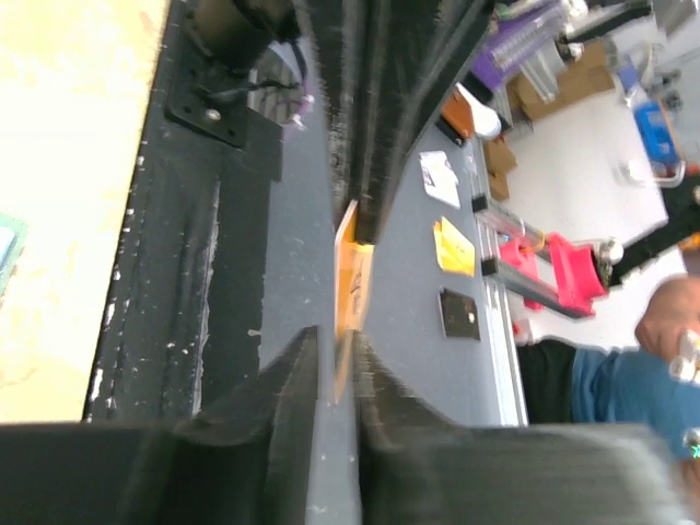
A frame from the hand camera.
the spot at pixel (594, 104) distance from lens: 101.1 inches
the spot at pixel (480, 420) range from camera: 21.2 inches
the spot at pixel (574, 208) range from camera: 97.2 inches
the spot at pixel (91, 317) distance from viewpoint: 10.1 inches
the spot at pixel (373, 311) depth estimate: 17.5 inches
